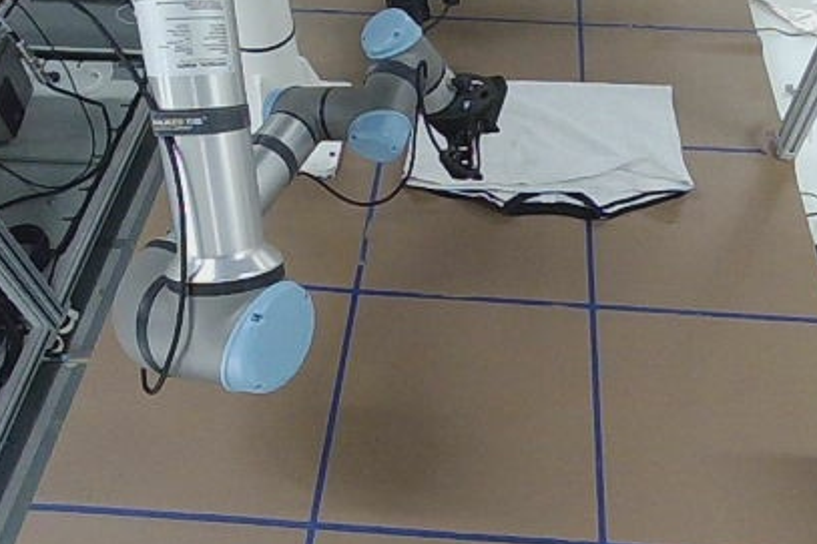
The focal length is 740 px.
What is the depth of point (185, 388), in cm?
114.8
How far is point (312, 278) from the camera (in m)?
1.267
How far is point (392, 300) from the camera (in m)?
1.242
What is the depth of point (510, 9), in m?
1.739
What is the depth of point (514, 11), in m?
1.732
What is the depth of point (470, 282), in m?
1.267
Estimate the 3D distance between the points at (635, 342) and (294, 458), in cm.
56.4
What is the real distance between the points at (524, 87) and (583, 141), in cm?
19.8
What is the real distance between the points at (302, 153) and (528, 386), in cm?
48.2
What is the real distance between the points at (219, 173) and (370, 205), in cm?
69.0
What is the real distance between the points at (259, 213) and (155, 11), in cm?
19.7
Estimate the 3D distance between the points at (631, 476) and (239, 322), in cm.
62.4
